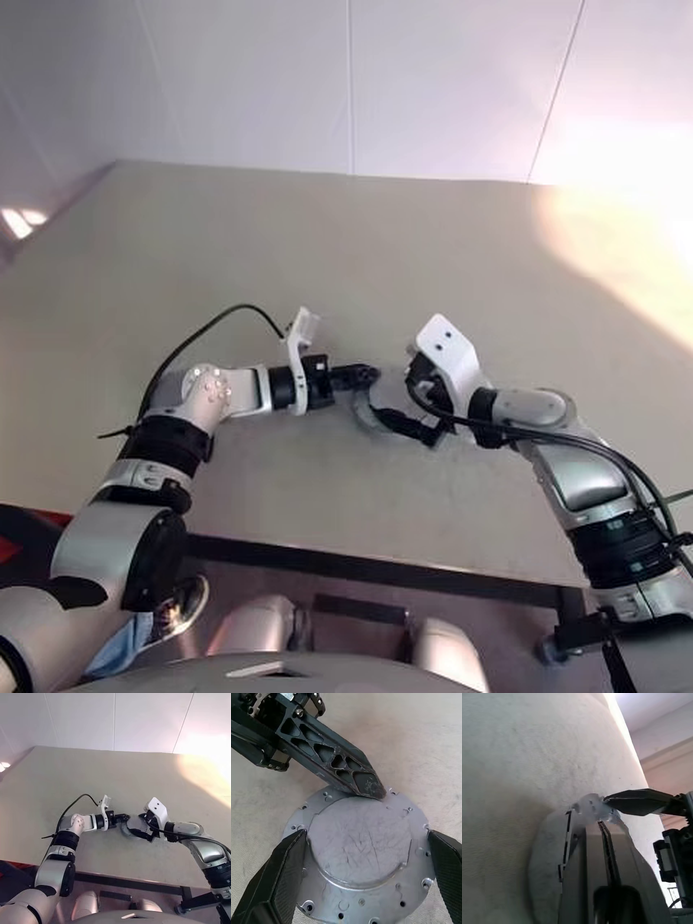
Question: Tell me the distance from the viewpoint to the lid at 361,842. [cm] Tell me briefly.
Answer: From the lens, the lid at 361,842 is about 10.1 centimeters away.

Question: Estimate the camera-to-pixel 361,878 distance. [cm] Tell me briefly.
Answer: Along the camera's viewing axis, pixel 361,878 is 9.1 centimeters out.

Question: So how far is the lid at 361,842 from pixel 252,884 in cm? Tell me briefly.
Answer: The 3D distance between the lid at 361,842 and pixel 252,884 comes to 5.5 centimeters.

